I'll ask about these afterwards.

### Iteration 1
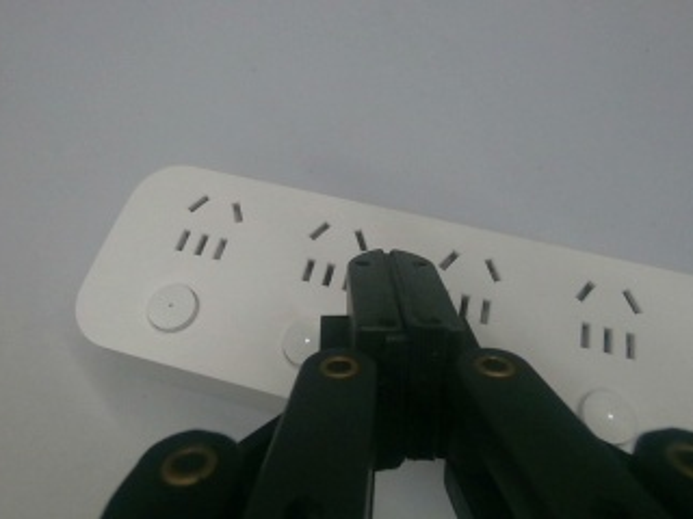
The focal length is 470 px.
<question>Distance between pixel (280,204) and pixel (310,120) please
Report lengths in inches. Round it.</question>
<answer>3 in.</answer>
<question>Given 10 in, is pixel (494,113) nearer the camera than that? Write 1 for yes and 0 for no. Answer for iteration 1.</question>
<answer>1</answer>

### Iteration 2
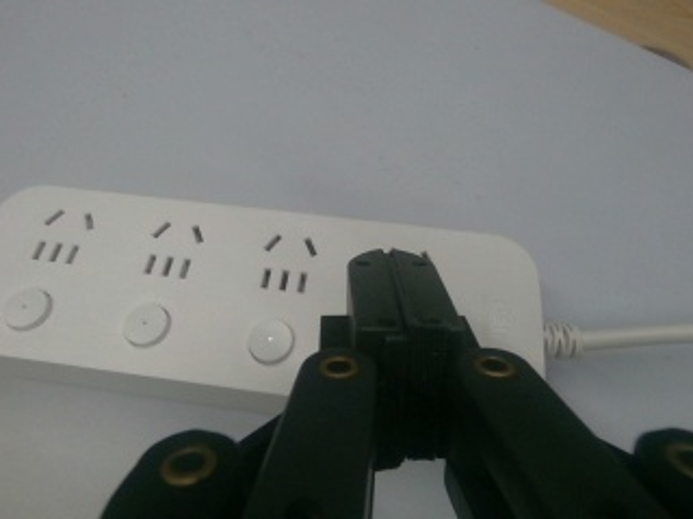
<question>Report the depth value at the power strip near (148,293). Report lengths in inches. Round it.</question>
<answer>6 in.</answer>
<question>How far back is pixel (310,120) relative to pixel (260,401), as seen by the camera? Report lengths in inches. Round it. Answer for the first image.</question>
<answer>3 in.</answer>
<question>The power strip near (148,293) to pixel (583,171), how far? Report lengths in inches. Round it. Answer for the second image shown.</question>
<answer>8 in.</answer>
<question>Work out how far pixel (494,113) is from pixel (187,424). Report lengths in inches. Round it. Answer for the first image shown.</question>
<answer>7 in.</answer>
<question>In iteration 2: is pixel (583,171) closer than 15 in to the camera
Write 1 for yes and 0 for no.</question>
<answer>1</answer>
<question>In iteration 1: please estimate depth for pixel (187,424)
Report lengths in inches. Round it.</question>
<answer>6 in.</answer>
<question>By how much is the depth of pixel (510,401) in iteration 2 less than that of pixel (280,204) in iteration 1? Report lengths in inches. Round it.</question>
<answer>4 in.</answer>
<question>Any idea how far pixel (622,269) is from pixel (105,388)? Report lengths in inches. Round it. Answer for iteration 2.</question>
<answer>8 in.</answer>
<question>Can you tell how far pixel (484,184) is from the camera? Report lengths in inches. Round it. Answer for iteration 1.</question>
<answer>8 in.</answer>
